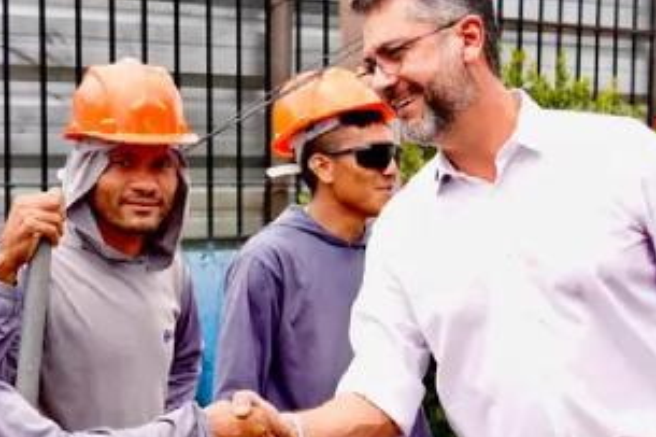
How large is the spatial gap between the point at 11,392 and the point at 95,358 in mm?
1348

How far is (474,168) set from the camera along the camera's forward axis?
12.7ft

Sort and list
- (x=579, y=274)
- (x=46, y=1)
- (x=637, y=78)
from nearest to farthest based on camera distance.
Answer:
(x=579, y=274) < (x=46, y=1) < (x=637, y=78)

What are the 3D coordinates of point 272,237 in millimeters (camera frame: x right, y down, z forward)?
(-158, 55, 4886)

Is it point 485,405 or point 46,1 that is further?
point 46,1

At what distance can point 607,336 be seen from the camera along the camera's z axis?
142 inches

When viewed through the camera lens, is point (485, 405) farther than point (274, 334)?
No

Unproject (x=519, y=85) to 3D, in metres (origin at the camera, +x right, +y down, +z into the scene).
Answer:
(0.84, -0.58, 7.65)

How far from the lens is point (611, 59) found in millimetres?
10496

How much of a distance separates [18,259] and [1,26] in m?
3.18

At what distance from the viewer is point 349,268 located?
16.1 feet

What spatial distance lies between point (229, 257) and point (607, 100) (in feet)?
6.10

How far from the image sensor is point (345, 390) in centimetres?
392

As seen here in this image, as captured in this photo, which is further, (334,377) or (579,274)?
(334,377)

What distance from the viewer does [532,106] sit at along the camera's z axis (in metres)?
3.91

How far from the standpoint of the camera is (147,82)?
4.66 metres

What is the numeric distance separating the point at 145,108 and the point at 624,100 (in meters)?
6.37

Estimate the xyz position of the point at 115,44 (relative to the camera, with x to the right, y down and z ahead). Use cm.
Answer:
(-95, -77, 769)

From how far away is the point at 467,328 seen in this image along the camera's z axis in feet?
12.2

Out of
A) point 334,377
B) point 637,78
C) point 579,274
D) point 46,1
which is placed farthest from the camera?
point 637,78

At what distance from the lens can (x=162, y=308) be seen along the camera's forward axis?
15.1ft

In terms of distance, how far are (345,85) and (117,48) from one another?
2.80 meters

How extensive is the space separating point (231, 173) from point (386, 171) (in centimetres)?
327
